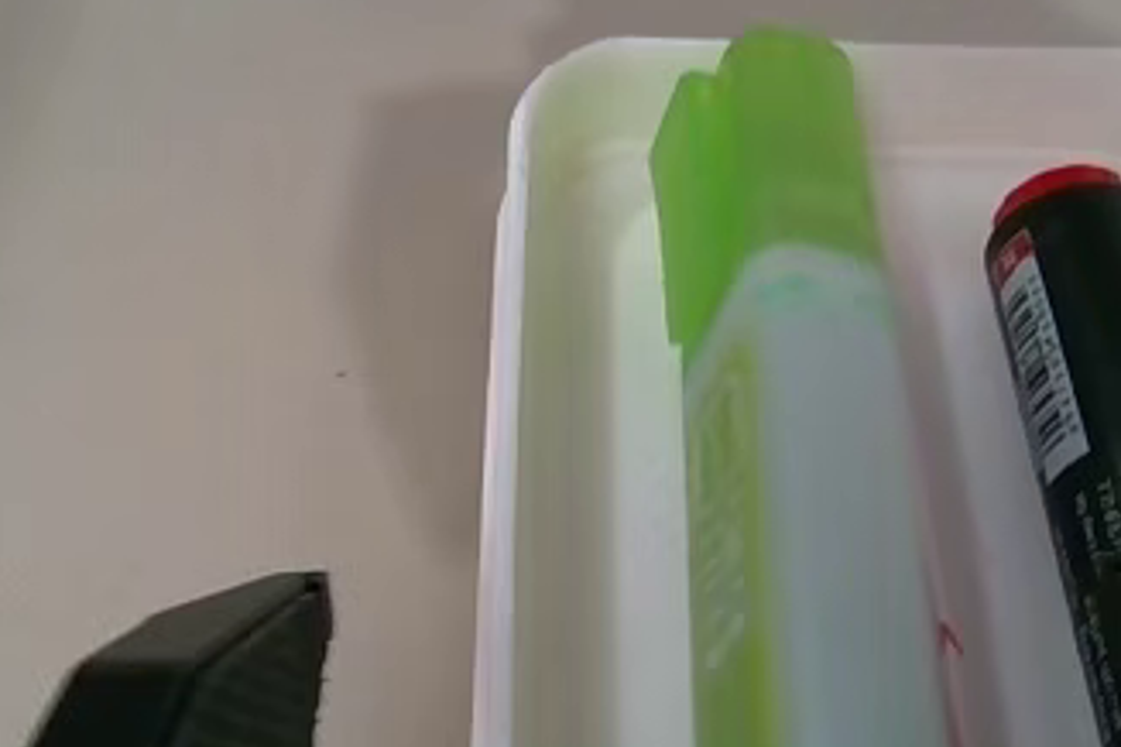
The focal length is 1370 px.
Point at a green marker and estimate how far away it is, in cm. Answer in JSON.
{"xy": [803, 680], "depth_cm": 12.3}
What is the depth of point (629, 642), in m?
0.138
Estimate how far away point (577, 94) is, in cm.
17.1
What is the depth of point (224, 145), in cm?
18.4
